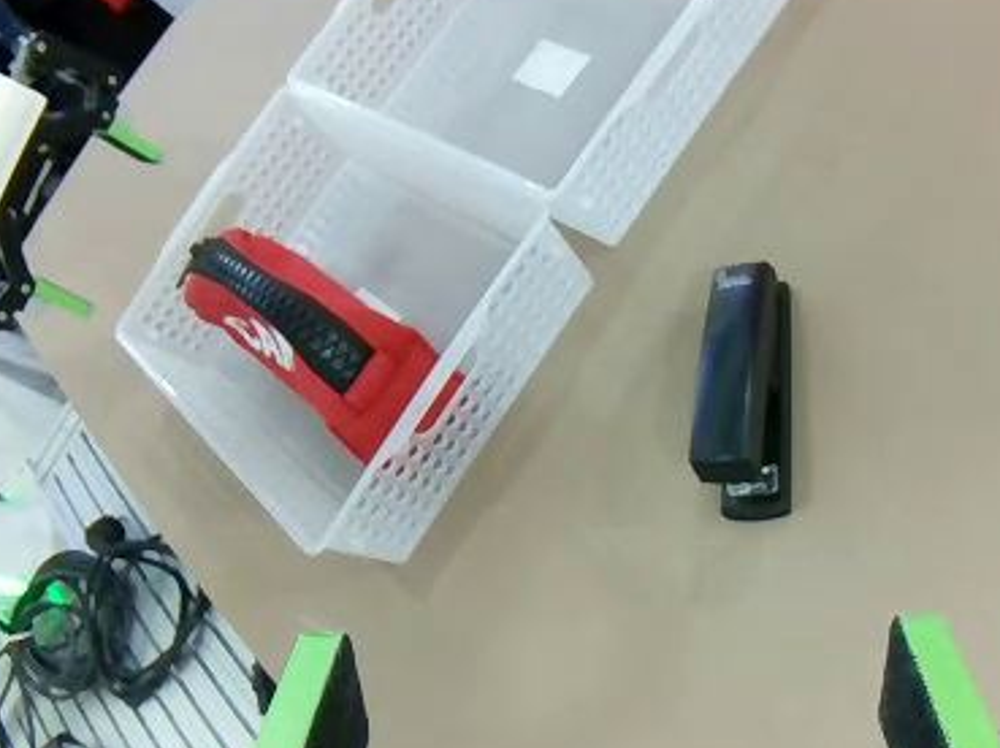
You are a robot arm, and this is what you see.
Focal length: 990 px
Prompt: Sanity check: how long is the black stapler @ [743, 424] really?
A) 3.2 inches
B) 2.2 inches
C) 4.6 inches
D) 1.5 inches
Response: C) 4.6 inches

